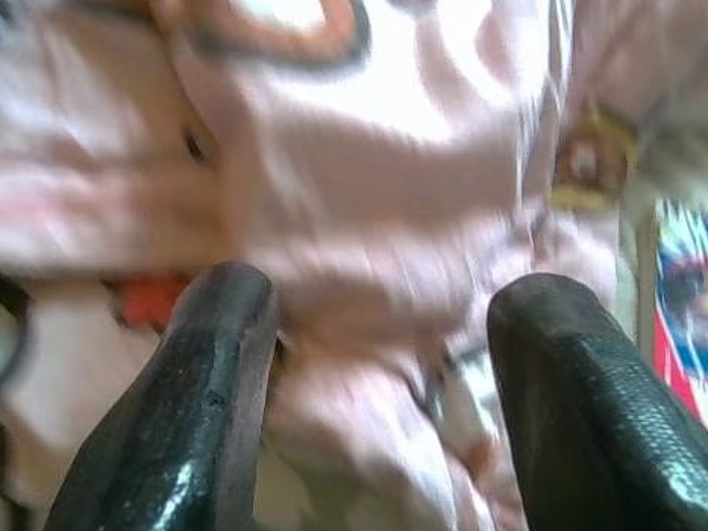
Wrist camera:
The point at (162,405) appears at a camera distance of 6.3 cm.
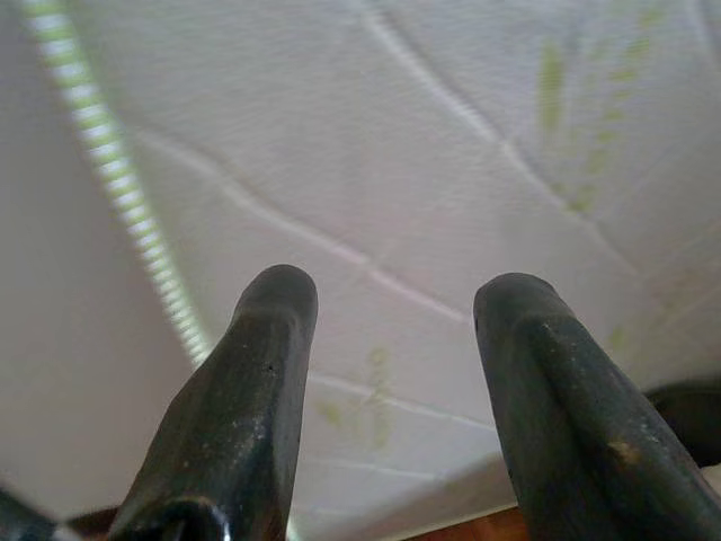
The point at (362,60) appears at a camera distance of 20.7 cm.
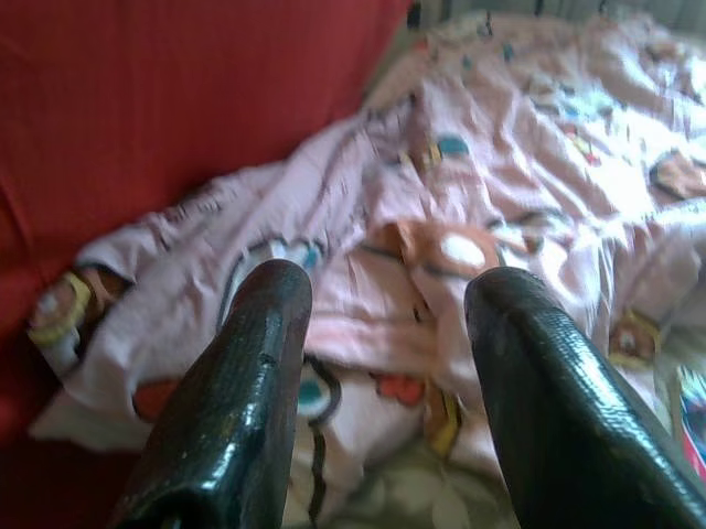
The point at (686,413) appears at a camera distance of 38.0 cm.
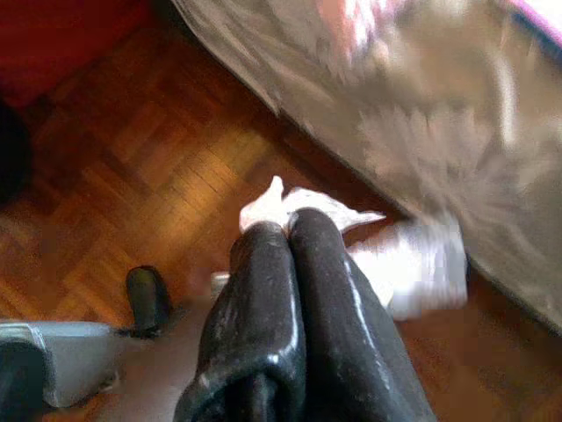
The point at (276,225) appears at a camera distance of 8.8 cm.
